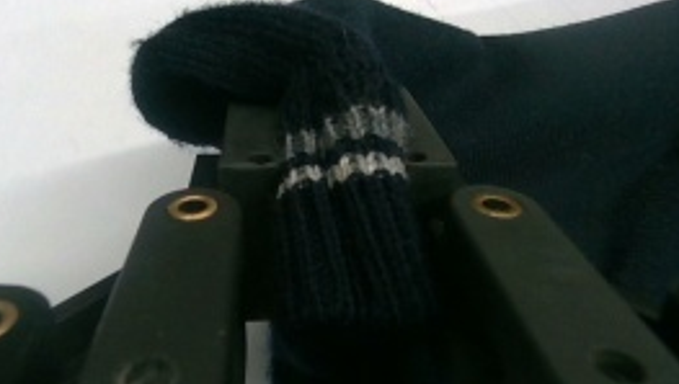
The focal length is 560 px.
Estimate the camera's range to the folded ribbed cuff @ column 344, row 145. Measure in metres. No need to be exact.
The folded ribbed cuff @ column 344, row 145 sits about 0.09 m away.
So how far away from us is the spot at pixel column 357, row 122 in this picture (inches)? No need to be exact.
Roughly 4 in.
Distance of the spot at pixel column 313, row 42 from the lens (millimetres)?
That's 105 mm.
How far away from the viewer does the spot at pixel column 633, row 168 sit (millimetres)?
Estimated at 202 mm.
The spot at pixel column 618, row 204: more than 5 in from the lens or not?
yes
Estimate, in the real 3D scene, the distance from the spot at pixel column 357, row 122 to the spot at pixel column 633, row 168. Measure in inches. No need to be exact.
About 6 in.
